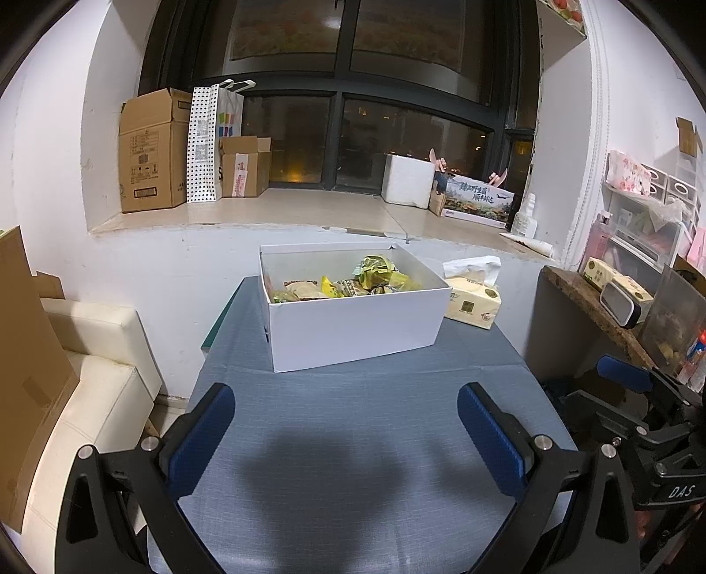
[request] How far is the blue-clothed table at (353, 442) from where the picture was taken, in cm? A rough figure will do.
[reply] 30
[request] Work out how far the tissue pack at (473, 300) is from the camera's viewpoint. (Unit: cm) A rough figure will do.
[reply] 51
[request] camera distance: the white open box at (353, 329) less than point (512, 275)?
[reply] yes
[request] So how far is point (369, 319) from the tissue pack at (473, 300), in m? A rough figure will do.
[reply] 0.26
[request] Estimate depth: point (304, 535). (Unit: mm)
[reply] 192
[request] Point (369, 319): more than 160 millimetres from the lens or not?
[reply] yes
